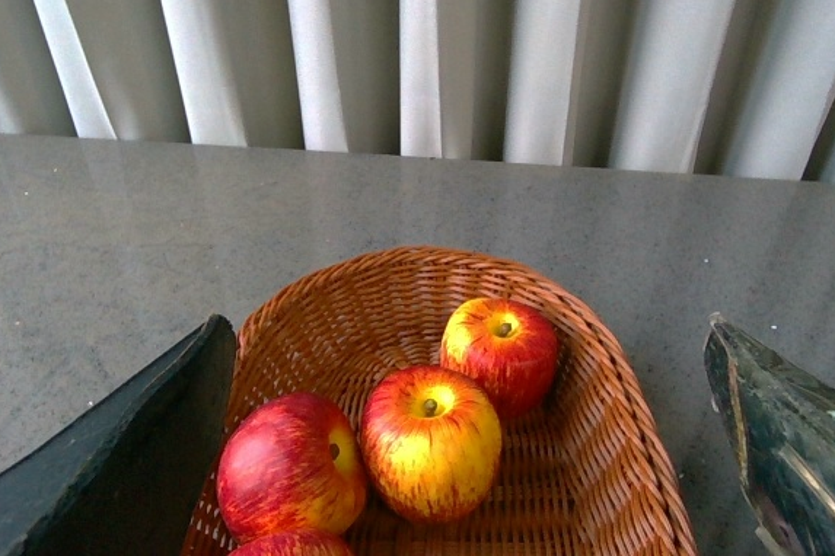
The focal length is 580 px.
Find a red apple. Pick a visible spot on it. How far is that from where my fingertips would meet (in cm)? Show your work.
Where the fingertips would meet: at (462, 338), depth ≈ 10.2 cm
Red apple: at (497, 341), depth ≈ 33.7 cm
Ahead = object depth - fingertip depth = 33.7 - 10.2 = 23.5 cm
Right of the fingertips ≈ 4.1 cm
Down from the fingertips ≈ 5.1 cm
Distance = √(ahead² + right² + down²) = √(23.5² + 4.1² + 5.1²) = 24.4 cm
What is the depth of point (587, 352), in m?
0.340
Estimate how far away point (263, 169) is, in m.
0.695
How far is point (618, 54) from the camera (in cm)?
65.4
